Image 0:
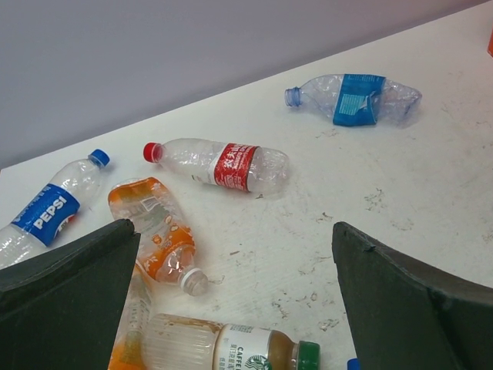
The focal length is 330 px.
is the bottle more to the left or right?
Left.
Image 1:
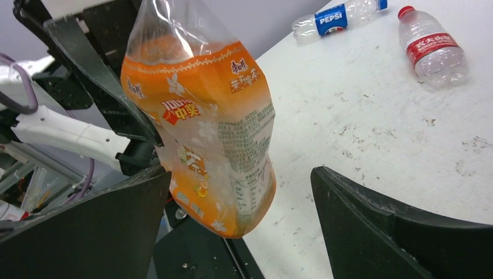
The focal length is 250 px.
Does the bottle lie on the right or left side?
Right.
